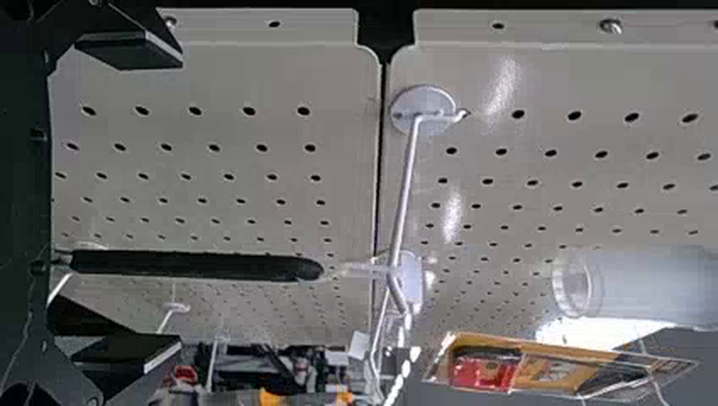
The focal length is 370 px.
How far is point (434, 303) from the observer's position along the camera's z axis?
0.443 meters

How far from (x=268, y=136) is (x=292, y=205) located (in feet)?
0.235

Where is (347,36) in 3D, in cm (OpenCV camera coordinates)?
(-0.5, -7.3, 16.2)

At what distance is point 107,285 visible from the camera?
1.396ft

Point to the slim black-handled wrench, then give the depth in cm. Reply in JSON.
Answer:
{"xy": [185, 264], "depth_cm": 14.1}

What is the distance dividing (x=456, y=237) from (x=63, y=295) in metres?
0.504

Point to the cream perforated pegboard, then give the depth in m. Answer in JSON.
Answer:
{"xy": [542, 195], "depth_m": 0.248}

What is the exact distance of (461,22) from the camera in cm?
16.2

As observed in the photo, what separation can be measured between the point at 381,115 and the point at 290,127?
5.1 centimetres

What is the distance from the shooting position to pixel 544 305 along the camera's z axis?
0.438m

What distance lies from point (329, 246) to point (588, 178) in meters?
0.202

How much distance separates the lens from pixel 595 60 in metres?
0.161

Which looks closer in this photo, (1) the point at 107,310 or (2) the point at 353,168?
(2) the point at 353,168

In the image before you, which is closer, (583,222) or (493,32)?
(493,32)

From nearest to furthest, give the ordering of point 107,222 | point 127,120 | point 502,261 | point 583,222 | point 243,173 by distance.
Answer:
point 127,120, point 243,173, point 583,222, point 107,222, point 502,261

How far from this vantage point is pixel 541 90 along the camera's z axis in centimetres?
17.6

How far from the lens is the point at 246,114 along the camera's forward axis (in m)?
0.196

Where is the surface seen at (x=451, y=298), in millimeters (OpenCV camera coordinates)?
(107, 113, 426)

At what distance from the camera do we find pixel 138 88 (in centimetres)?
18.4
